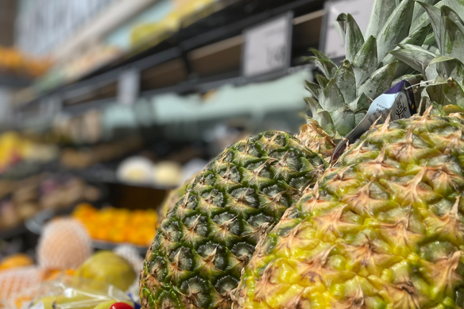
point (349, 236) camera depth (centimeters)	32.8
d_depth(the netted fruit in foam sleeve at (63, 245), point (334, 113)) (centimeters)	38.1
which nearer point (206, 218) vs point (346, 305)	point (346, 305)
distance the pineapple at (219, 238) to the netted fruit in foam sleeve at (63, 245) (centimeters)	46.2
